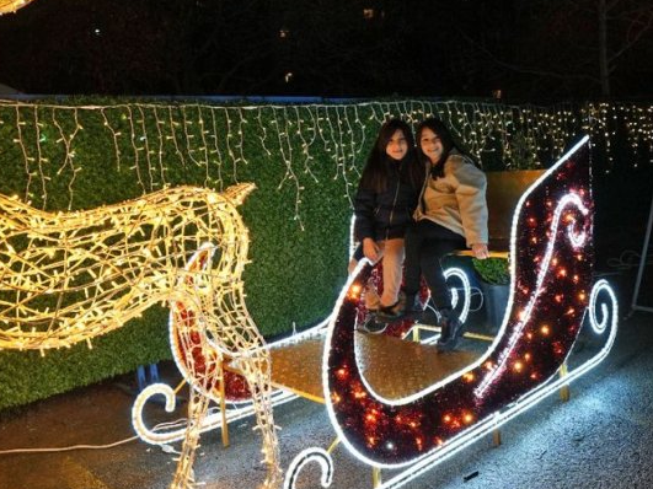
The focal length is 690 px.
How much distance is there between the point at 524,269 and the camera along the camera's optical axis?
4.04 metres

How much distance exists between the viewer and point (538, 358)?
163 inches

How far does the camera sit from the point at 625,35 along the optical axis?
48.8 ft

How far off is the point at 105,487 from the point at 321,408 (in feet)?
5.19

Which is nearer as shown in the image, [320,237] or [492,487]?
[492,487]

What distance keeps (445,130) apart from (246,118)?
5.21 feet

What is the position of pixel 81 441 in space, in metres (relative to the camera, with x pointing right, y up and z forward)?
(-1.57, -1.26, 4.40)

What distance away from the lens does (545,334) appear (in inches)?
165

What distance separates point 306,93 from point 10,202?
40.2 feet

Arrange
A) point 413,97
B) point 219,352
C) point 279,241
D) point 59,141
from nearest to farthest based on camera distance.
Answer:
point 219,352 < point 59,141 < point 279,241 < point 413,97

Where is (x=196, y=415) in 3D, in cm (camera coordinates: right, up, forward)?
(-67, -87, 354)

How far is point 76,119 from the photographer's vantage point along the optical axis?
14.7 ft

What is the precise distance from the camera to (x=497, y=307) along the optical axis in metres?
6.21

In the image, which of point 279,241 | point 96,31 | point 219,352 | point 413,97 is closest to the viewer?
point 219,352

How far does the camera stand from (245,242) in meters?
3.39

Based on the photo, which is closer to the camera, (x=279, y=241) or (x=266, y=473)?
(x=266, y=473)

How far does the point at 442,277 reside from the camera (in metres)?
4.70

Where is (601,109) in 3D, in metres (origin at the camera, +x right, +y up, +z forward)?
(4.16, 2.06, 10.86)

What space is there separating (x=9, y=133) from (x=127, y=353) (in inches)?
68.6

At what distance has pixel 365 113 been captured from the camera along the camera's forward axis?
6419 millimetres

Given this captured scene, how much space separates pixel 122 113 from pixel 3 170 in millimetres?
920

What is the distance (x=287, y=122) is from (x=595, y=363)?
293cm

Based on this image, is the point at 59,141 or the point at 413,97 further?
the point at 413,97
